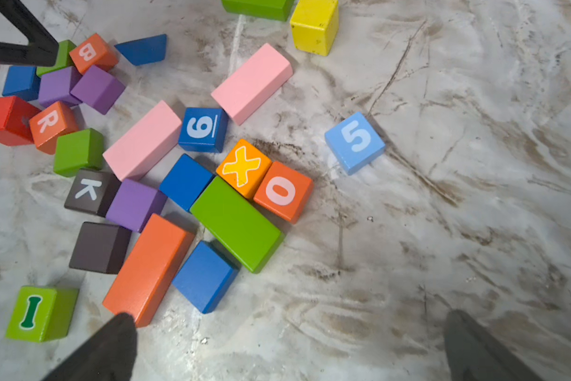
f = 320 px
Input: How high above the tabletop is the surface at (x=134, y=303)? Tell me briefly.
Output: Its height is 15 mm.
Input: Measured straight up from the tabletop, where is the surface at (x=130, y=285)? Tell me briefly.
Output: It's 15 mm up.
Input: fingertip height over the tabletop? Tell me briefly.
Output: The drop is 106 mm.
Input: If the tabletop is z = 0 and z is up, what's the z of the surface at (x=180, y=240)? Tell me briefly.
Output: Its height is 15 mm.
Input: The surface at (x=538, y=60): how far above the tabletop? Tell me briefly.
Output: It's 0 mm up.
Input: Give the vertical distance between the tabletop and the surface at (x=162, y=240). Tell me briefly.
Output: It's 15 mm up.
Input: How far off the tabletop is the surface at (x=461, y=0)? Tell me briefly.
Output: It's 0 mm up.
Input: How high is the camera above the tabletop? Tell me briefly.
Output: It's 212 mm up.
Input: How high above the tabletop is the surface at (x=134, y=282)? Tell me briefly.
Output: Its height is 15 mm.
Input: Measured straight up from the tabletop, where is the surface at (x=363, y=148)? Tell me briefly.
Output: It's 15 mm up.
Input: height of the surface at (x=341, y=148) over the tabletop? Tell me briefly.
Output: It's 15 mm up.
